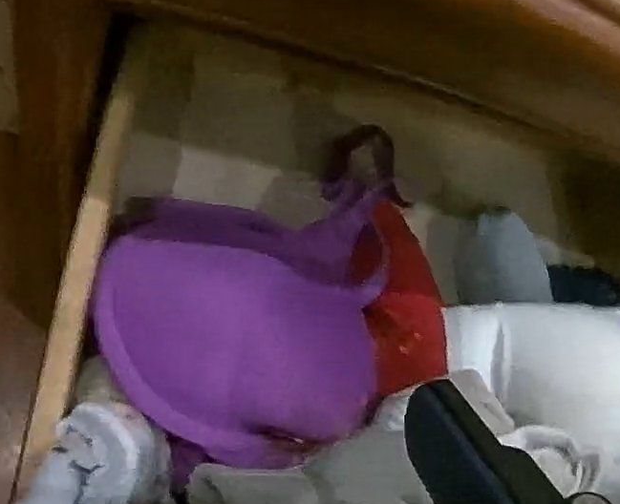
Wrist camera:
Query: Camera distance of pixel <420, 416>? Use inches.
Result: 4.5 in
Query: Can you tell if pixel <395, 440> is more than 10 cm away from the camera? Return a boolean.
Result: True
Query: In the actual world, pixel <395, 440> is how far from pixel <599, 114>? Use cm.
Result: 14.9 cm
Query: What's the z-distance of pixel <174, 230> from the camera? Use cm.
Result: 26.7 cm
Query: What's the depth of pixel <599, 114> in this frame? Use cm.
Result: 21.1 cm
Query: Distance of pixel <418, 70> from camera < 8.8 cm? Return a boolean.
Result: False
